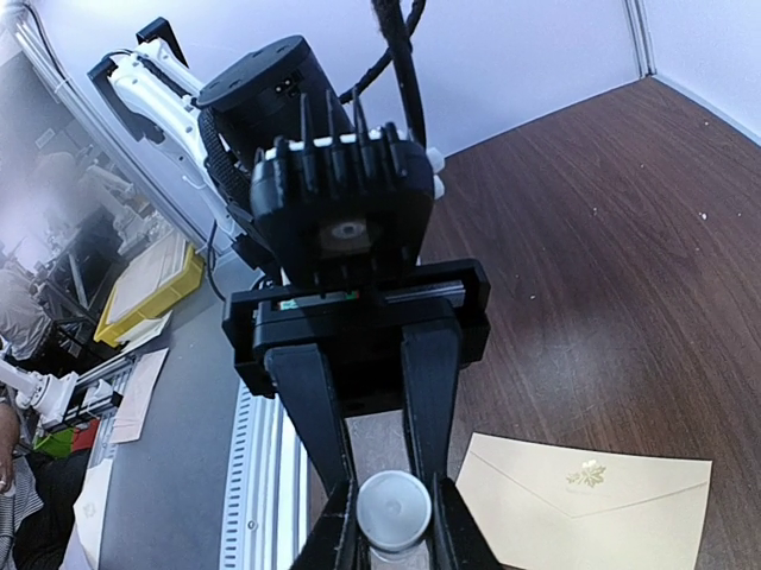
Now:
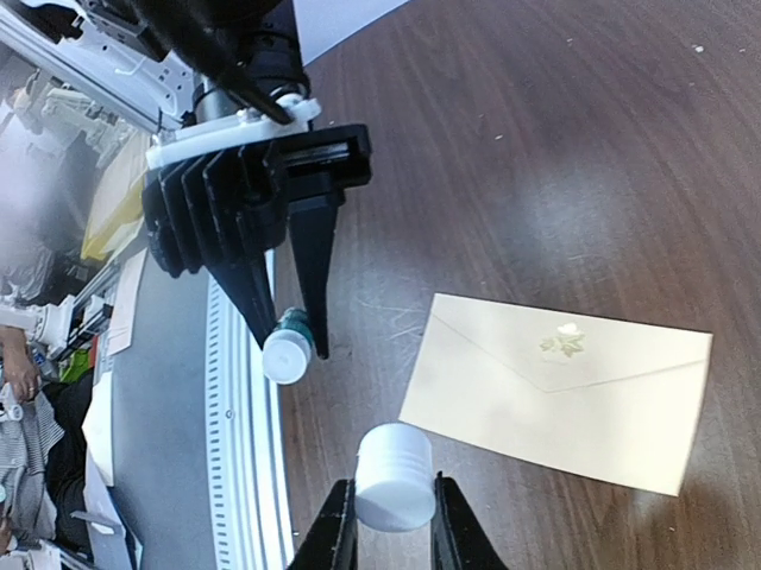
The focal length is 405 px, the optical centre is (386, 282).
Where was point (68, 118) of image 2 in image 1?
[100, 197]
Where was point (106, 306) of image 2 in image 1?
[115, 395]
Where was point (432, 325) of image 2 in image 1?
[469, 461]
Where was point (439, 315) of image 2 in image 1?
[476, 452]
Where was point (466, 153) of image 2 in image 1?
[503, 310]
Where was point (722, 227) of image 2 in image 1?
[720, 372]
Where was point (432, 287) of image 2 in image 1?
[469, 427]
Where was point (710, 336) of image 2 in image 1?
[711, 463]
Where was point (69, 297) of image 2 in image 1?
[73, 374]
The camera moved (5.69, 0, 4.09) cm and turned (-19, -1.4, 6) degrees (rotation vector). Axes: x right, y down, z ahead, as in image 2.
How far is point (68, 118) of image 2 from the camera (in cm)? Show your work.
Match in image 1: (100, 197)
Lens distortion: too large to triangulate
Depth ≈ 101.3 cm
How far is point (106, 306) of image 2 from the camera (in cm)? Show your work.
Match in image 1: (115, 395)
Lens distortion: too large to triangulate
Depth ≈ 70.7 cm
